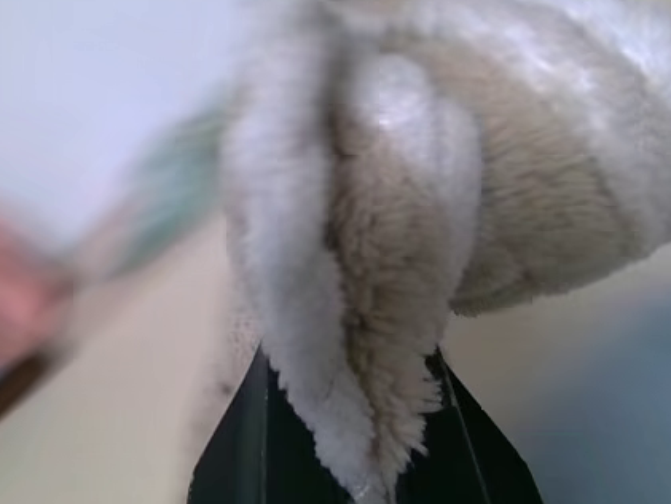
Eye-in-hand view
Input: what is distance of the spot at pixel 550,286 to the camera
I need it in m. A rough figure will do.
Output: 0.08 m
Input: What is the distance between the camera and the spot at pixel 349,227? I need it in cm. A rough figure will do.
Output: 6 cm
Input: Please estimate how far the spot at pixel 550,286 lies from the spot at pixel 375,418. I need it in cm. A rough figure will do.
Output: 3 cm
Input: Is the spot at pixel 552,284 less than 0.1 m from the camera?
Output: Yes
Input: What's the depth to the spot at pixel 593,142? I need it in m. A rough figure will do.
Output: 0.07 m
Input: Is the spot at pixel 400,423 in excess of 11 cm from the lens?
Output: No
